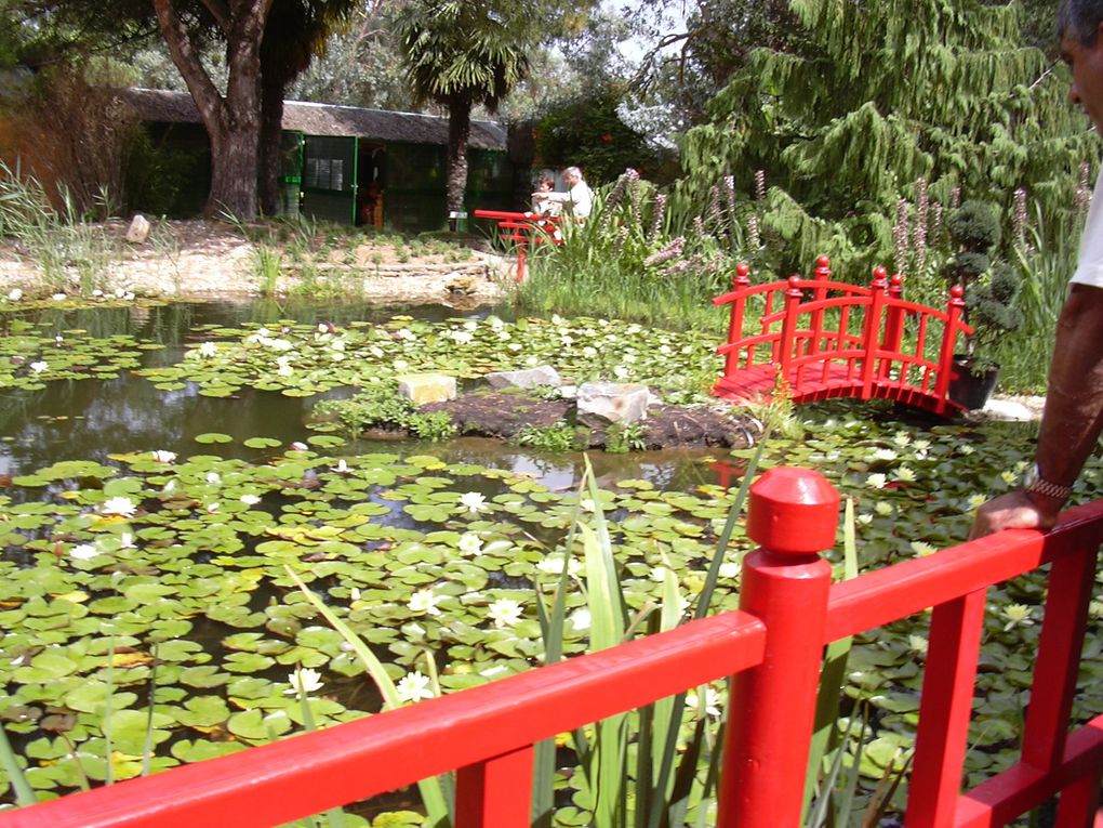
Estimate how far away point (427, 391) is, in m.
5.887
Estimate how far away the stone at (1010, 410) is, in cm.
717.6
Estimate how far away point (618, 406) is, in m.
5.562
